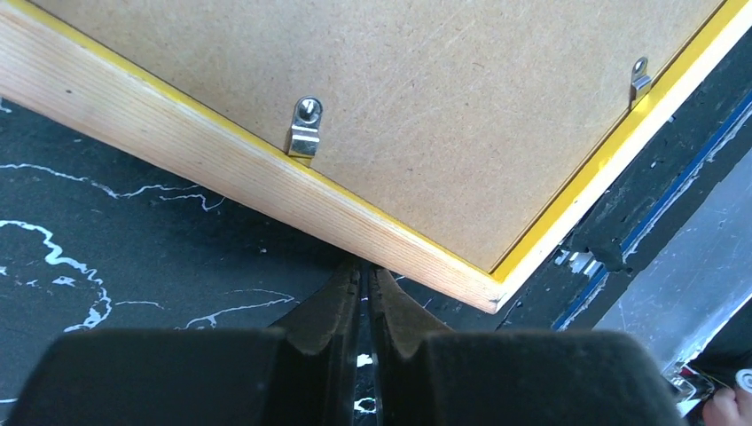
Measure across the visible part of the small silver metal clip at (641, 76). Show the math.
Actual size: about 1.7 cm
Opposite edges: (640, 99), (643, 57)
Size in the image = sqrt((643 - 640)^2 + (99 - 57)^2) = 42 px
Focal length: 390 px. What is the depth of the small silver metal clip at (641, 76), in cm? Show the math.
Depth = focal length * actual size / size in the image = 390 * 1.7 / 42 = 15.8 cm
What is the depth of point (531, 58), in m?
0.123
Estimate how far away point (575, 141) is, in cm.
15.4
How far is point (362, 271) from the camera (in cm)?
14.6
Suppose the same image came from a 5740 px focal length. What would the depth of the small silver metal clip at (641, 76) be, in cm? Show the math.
Depth = focal length * actual size / size in the image = 5740 * 1.7 / 42 = 232.3 cm
